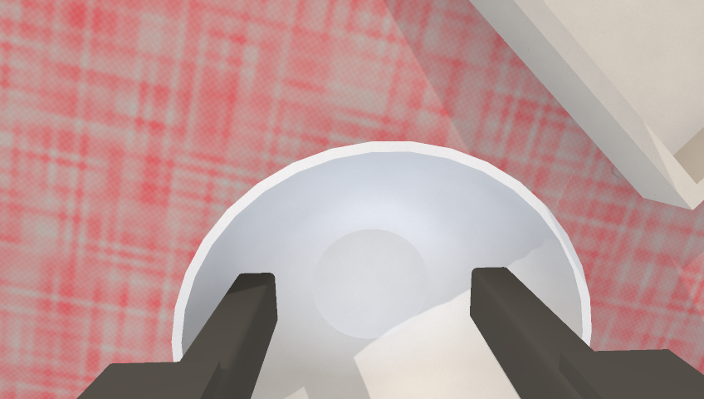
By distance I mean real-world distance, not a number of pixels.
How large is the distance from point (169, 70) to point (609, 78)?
183mm

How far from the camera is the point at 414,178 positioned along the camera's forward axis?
149 mm

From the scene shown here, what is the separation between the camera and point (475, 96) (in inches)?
6.59

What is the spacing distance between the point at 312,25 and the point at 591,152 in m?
0.133

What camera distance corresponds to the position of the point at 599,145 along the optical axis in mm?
172

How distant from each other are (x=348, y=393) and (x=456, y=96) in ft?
0.454

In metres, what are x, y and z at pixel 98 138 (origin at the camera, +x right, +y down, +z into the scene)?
(-0.105, -0.025, 0.163)

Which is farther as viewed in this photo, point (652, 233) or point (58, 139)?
point (652, 233)

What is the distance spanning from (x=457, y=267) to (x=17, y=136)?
0.630 feet

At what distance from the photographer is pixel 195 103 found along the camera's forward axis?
162 mm

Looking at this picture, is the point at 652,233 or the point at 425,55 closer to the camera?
the point at 425,55

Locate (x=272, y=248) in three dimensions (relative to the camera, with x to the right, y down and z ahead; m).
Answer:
(-0.032, 0.020, 0.160)

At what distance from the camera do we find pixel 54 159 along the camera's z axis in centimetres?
16.3

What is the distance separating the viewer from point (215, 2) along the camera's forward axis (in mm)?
155

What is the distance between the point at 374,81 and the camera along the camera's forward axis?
16.4 centimetres

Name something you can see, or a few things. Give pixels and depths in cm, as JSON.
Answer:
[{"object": "bowl", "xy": [383, 272], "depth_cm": 17.7}]

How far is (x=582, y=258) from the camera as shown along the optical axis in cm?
18.5
